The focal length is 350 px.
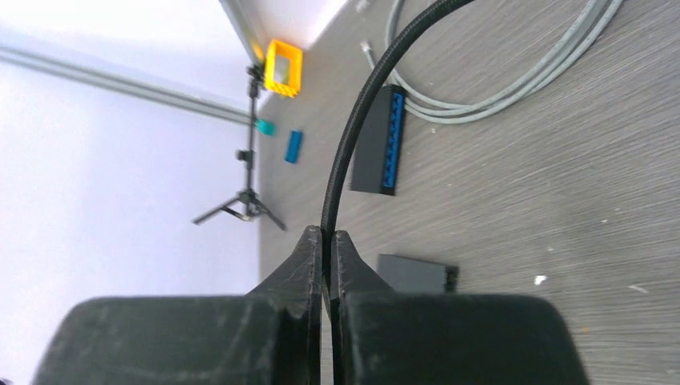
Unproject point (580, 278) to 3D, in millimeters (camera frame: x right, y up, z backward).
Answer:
(190, -64, -267)

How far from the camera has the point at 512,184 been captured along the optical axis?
0.321 m

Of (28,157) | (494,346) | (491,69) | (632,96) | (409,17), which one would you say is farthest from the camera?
(28,157)

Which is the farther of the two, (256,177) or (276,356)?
(256,177)

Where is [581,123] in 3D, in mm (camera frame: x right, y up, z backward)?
(201, 60, -280)

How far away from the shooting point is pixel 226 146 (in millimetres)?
898

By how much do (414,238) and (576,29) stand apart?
24.9 cm

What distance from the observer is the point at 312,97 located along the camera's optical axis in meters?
0.669

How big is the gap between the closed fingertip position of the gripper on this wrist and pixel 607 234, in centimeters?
23.3

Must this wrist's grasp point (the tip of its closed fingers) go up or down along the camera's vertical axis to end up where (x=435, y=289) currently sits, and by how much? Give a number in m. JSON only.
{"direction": "down", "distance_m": 0.075}

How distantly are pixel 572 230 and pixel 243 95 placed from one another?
2.595 ft

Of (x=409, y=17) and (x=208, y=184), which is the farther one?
(x=208, y=184)

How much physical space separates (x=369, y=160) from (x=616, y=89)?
0.260 m

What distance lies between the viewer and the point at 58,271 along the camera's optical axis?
2.036 feet

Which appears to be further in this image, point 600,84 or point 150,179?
point 150,179

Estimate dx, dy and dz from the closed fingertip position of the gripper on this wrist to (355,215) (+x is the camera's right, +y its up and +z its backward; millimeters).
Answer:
(32, -9, -358)

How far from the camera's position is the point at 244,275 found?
2.650ft

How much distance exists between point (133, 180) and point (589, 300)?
0.802 metres

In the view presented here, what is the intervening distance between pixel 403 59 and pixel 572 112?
239 millimetres

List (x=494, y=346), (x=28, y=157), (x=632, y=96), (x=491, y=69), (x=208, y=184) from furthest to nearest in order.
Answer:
1. (x=208, y=184)
2. (x=28, y=157)
3. (x=491, y=69)
4. (x=632, y=96)
5. (x=494, y=346)

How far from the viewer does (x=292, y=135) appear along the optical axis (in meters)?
0.683

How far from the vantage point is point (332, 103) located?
0.605m

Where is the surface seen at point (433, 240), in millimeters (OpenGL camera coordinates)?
(109, -48, -388)

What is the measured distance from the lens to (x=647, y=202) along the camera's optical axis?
24.0cm

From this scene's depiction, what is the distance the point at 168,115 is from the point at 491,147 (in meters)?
0.760

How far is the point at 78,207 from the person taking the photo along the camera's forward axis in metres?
0.670

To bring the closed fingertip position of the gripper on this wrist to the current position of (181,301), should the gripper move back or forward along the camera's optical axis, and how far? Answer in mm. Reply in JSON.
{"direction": "back", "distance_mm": 115}
